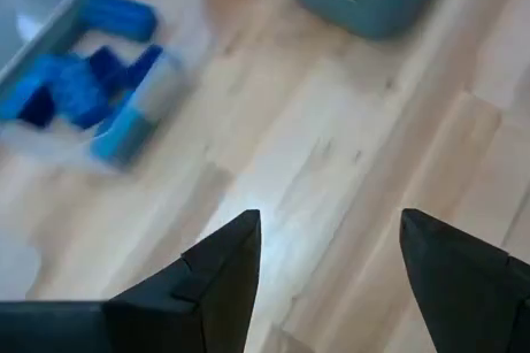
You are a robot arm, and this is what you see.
If you stood in front of the camera facing into its lens, which hand would be on the side of the teal bin located at (373, 12): right or left?
left

After a vertical flip of this frame, where would the teal bin located at (373, 12) appear: right or left?
right

